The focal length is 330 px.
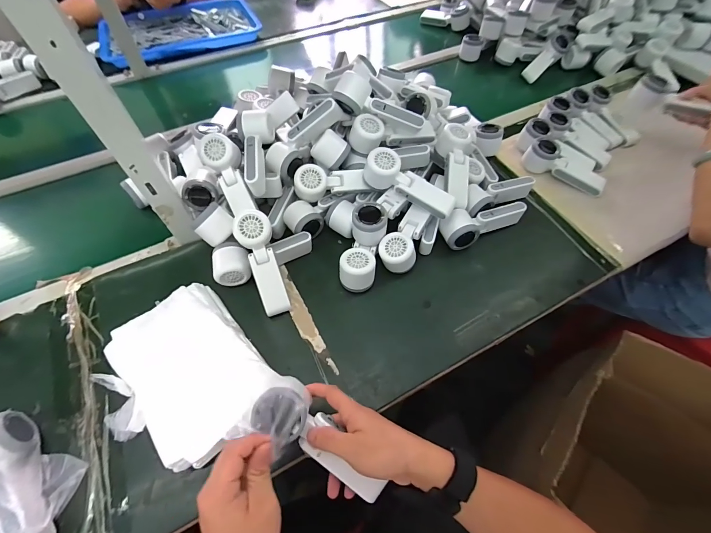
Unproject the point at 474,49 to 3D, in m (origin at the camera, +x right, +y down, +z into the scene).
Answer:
(0.343, -0.625, 0.953)

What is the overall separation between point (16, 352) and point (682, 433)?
138.6 cm

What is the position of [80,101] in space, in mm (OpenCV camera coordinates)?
(-312, -187, 375)

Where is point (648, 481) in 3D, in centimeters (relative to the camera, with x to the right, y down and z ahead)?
(85.6, 62.7, 96.5)

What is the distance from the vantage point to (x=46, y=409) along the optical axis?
46.4cm

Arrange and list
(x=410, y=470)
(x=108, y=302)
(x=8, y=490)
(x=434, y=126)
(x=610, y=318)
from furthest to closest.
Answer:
(x=610, y=318) → (x=434, y=126) → (x=108, y=302) → (x=8, y=490) → (x=410, y=470)

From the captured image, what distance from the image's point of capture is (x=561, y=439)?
584 millimetres

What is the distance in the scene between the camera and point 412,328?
528 millimetres

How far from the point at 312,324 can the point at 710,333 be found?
793 mm

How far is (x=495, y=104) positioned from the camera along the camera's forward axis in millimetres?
1029

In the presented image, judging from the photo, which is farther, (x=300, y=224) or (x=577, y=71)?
(x=577, y=71)

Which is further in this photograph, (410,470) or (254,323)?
(254,323)

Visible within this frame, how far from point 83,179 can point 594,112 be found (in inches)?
86.01

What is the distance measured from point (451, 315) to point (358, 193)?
275 millimetres

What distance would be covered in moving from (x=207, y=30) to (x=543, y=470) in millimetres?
1486

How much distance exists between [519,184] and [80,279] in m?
0.812

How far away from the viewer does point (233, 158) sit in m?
0.554

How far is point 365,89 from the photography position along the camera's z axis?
0.576 meters

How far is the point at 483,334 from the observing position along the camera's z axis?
51.5 cm

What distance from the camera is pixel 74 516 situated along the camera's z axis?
0.394 meters

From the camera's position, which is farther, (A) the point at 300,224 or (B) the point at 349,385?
(A) the point at 300,224

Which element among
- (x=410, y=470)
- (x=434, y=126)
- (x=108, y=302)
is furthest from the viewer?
(x=434, y=126)

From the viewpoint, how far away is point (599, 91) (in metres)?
0.771
